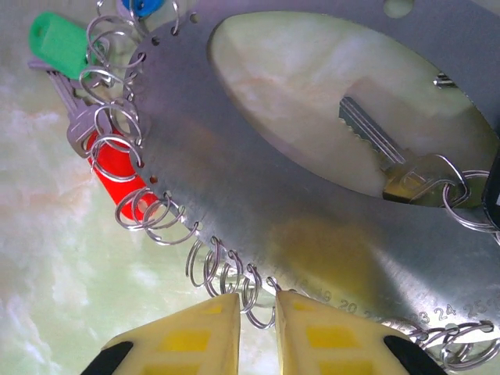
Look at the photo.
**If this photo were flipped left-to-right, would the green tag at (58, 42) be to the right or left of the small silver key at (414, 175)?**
right

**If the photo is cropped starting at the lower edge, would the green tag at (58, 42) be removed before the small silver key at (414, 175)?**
no

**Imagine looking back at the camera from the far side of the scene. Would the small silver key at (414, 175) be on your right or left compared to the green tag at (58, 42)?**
left

